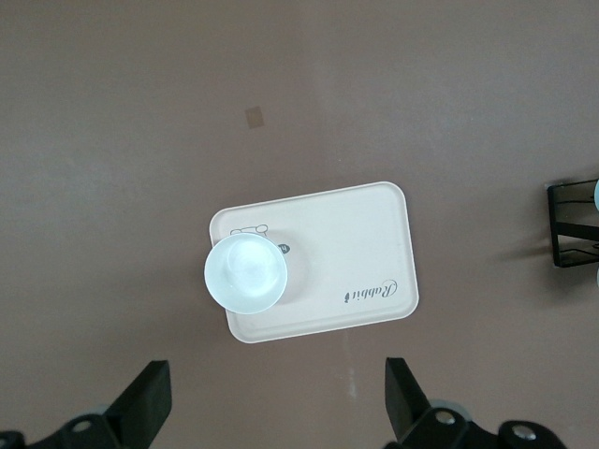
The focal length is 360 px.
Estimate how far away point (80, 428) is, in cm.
10.1
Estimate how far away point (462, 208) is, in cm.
56.5
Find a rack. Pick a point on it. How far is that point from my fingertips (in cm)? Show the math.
Where the fingertips would meet: at (279, 365), depth ≈ 16.4 cm
Rack: at (566, 224), depth ≈ 53.6 cm
Ahead = object depth − fingertip depth = 53.6 − 16.4 = 37.2 cm
Right of the fingertips ≈ 40.4 cm
Down from the fingertips ≈ -6.8 cm
Distance = √(ahead² + right² + down²) = √(37.2² + 40.4² + (-6.8)²) = 55.3 cm
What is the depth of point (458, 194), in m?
0.56
